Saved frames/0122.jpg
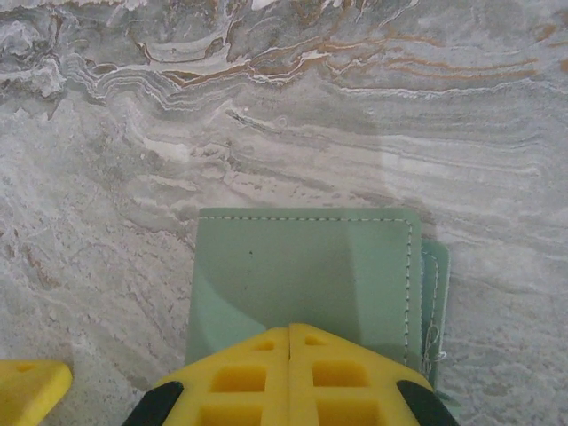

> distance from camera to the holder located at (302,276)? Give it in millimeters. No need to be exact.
97 mm
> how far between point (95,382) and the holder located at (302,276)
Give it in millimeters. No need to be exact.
93 mm
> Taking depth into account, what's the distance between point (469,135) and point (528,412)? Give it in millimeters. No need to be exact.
69 mm
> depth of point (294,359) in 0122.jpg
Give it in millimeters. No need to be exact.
73 mm
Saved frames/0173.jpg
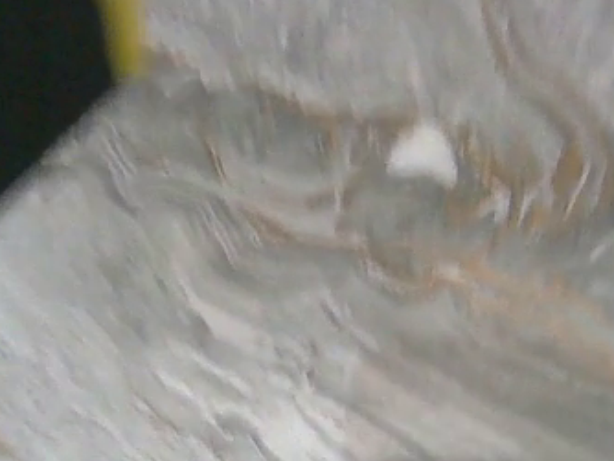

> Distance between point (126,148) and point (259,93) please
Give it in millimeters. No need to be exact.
51 mm
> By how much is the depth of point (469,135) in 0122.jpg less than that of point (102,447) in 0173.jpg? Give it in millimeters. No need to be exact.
129 mm
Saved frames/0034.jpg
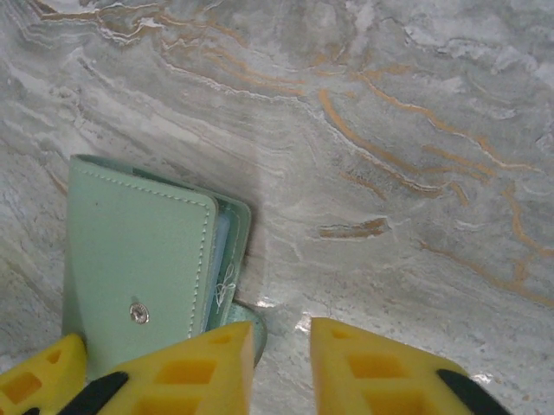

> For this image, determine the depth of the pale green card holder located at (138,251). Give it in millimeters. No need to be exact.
123 mm
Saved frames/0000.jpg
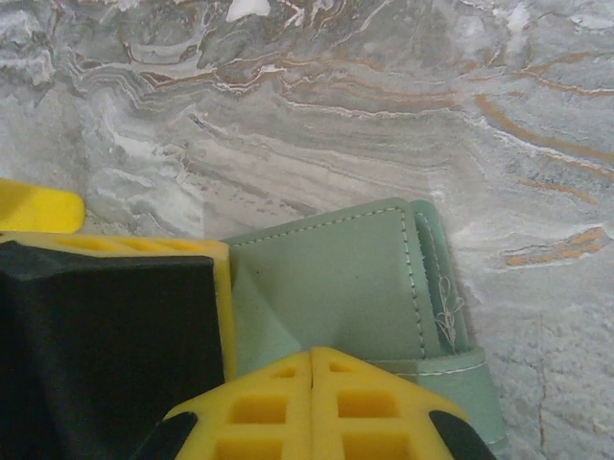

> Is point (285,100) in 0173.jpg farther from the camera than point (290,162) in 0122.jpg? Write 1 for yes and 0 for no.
1
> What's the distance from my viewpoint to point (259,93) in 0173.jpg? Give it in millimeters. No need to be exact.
238 mm
